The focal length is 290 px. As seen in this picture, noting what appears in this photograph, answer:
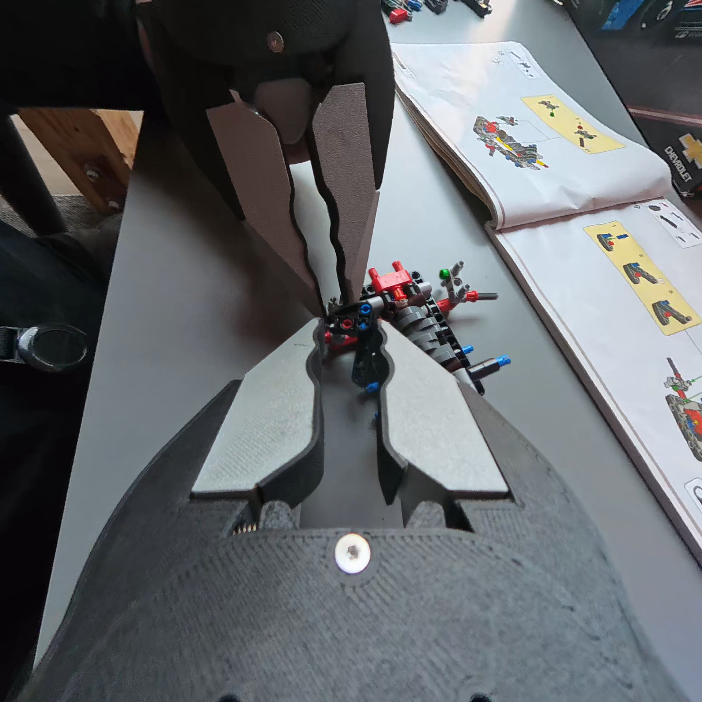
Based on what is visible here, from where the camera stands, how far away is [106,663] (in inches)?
1.52

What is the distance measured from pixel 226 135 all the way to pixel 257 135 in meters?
0.01

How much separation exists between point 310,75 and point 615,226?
26.6 cm

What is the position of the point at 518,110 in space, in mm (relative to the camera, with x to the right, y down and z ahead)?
(168, -241, 296)

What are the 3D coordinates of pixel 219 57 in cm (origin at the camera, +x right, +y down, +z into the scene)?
(-4.8, -10.8, 10.8)

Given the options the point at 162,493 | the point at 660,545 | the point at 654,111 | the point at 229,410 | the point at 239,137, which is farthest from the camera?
the point at 654,111

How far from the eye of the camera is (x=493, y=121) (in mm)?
275

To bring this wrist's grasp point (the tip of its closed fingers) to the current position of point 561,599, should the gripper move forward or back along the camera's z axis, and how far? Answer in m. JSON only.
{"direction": "back", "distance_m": 0.108}

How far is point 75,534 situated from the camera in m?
0.13

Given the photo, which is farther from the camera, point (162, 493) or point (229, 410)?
point (229, 410)

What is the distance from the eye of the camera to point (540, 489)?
0.210 ft

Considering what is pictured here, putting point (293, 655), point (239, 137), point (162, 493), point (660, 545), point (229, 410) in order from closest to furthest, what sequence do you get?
point (293, 655) → point (162, 493) → point (229, 410) → point (239, 137) → point (660, 545)

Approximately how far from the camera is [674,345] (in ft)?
0.67

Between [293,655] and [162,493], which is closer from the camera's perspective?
[293,655]

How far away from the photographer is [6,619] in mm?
168

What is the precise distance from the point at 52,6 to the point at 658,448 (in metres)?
0.46

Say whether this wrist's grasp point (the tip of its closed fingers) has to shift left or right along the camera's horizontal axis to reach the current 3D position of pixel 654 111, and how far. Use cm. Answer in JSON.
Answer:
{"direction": "right", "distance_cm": 31.4}

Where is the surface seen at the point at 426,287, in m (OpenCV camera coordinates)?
(0.043, -0.036, 0.167)

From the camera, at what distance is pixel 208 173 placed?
4.85 inches

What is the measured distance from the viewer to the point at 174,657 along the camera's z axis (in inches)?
1.54

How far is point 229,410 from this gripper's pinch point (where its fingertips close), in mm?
83

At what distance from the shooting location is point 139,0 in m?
0.10

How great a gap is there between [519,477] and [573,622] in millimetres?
27

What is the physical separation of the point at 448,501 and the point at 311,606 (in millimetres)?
33

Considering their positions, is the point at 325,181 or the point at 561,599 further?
the point at 325,181

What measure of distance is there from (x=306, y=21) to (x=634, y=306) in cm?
26.1

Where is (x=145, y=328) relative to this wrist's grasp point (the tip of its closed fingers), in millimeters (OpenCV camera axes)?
(-115, 2, 12)
